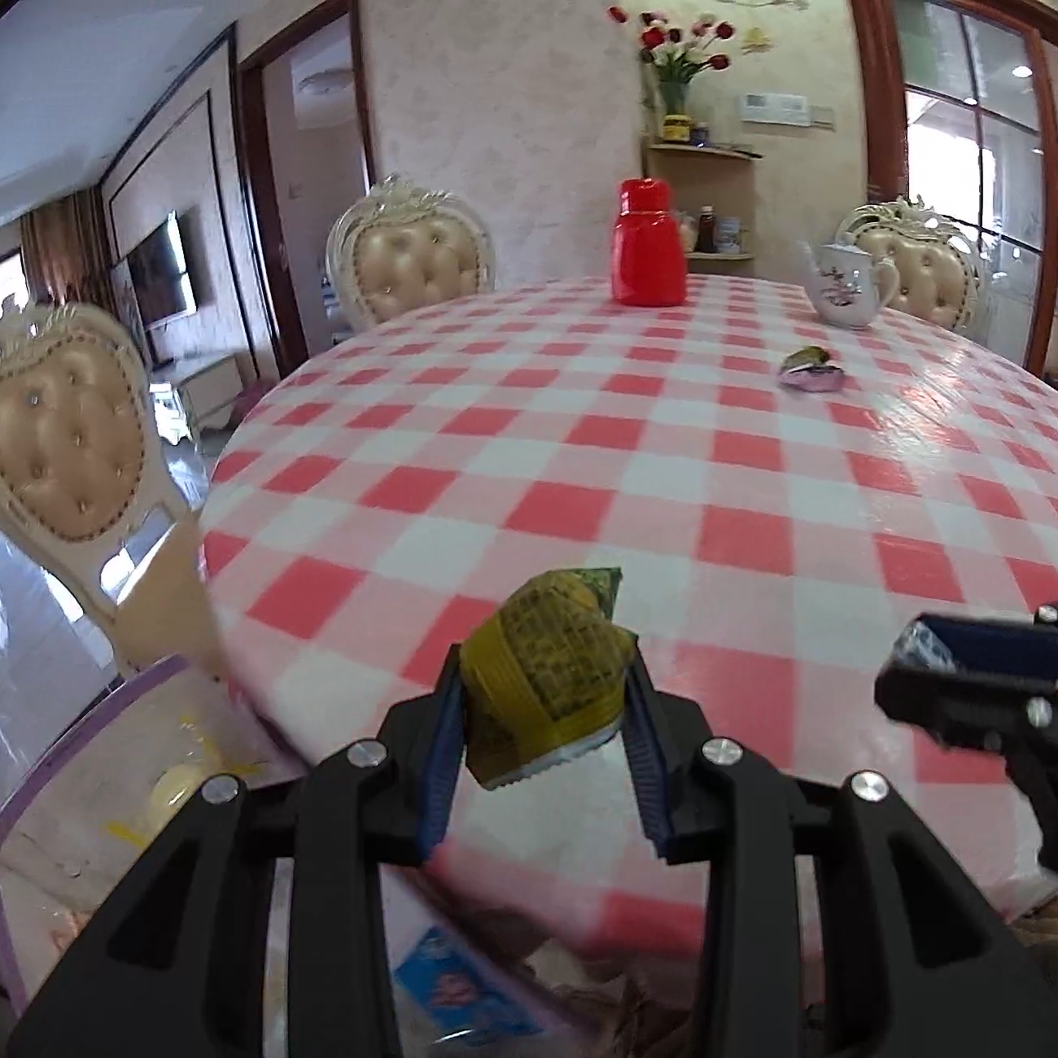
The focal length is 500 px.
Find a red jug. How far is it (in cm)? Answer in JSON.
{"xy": [648, 244], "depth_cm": 73.3}
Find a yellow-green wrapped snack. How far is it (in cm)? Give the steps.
Pixel: (542, 663)
Edge pixels: (541, 575), (554, 765)
Size in pixels = sqrt((554 - 541)^2 + (765 - 575)^2) = 190 px
True size: about 4.2 cm
Depth = focal length * true size / size in pixels = 500 * 4.2 / 190 = 11.1 cm
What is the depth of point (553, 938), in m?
0.13
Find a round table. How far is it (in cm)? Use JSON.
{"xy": [709, 456], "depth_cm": 35.4}
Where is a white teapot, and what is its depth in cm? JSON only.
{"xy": [847, 281], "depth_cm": 64.9}
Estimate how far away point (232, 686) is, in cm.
22.5
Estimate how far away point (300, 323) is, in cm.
241.4
